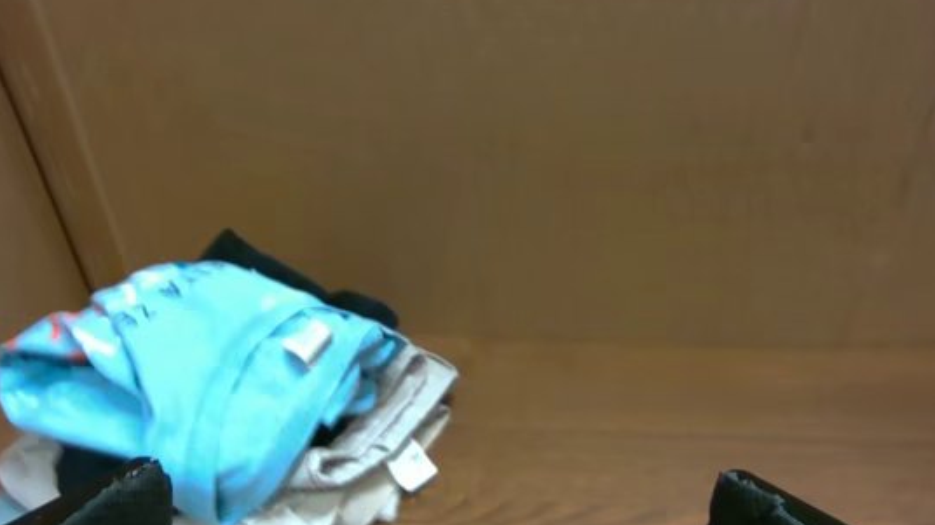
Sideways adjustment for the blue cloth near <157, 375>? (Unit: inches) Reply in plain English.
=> About 6.8in left.
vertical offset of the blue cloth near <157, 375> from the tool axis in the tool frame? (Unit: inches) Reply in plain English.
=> It's 4.9in down in the gripper's frame.
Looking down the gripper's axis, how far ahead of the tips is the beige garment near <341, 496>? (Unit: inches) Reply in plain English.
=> Around 8.3in to go.
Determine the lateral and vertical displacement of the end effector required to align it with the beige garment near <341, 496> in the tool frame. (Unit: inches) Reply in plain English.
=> The gripper should go 2.7in left and 8.6in down.
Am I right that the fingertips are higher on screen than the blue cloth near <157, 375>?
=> No.
